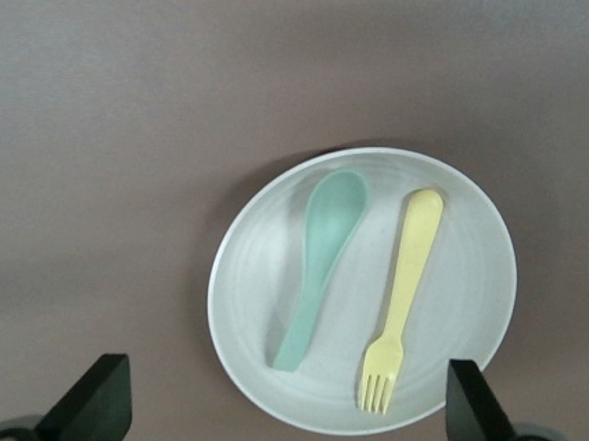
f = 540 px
**If every pixel's y were replaced by height minus y, which side would the pale round plate at (464, 298) land on, right or left?**
Right

**Does a leftward nudge carry the fork at (384, 354) away from the centre or toward the centre of the image?**
Toward the centre

**For the quickest grab of the fork at (384, 354), should the gripper parked at the right or left edge of the picture be used?**
Right

**If the robot kept only the right half of the image, would the part of the pale round plate at (464, 298) still be visible?**
Yes

